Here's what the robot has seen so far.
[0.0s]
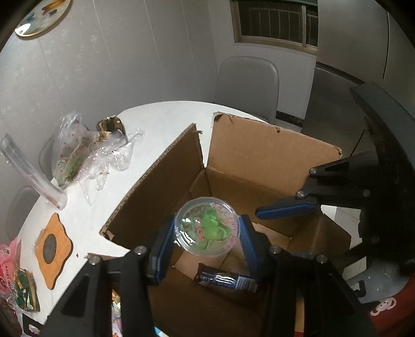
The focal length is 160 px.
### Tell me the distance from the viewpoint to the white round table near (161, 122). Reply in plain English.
In camera coordinates, the white round table near (161, 122) has a depth of 52.2 centimeters.

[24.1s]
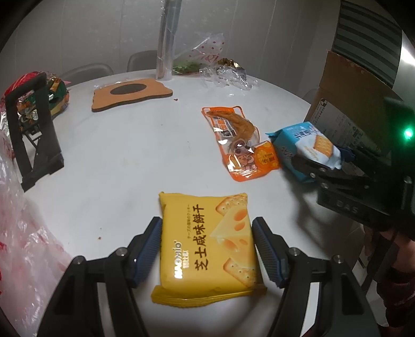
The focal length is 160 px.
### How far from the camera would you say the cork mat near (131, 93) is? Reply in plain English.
Measured from the camera, the cork mat near (131, 93) is 31.7 centimeters away.

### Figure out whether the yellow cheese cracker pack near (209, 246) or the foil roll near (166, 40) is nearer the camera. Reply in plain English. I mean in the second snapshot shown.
Looking at the foil roll near (166, 40) and the yellow cheese cracker pack near (209, 246), what sits nearer the lens is the yellow cheese cracker pack.

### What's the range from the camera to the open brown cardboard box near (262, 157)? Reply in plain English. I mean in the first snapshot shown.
The open brown cardboard box near (262, 157) sits 17.3 centimeters from the camera.

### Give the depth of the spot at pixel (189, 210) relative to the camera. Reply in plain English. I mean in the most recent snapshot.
In camera coordinates, the spot at pixel (189, 210) has a depth of 11.9 centimeters.

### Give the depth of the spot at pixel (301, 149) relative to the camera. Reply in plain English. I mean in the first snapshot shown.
The image puts the spot at pixel (301, 149) at a depth of 15.0 centimeters.

